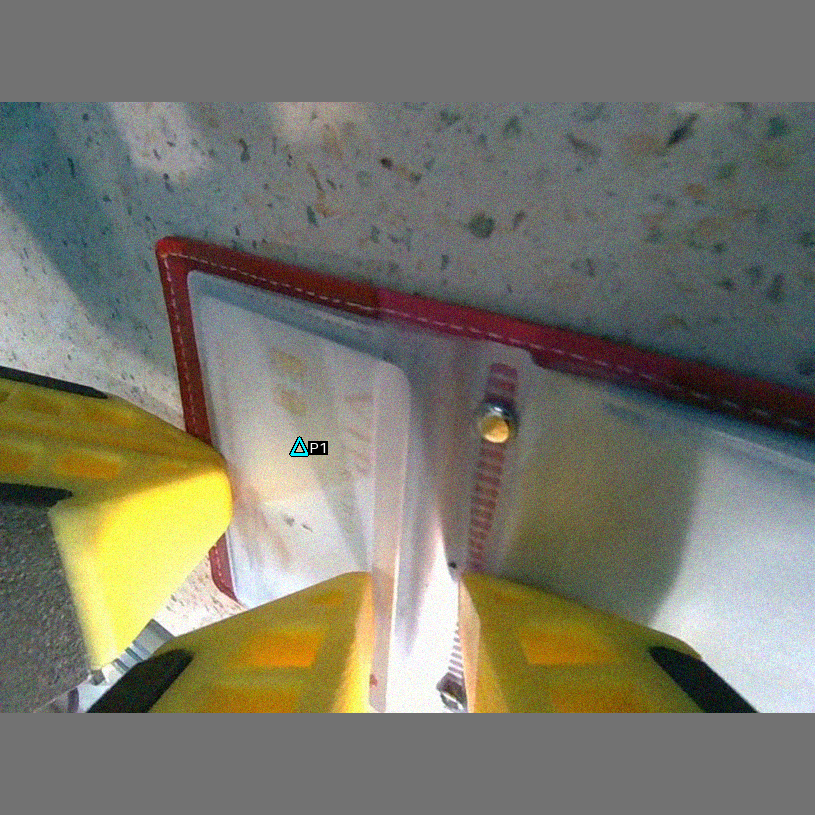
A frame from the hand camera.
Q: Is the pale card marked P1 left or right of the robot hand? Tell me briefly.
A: Left, that's it.
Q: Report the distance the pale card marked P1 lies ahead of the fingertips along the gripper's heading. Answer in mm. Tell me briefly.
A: About 19 mm.
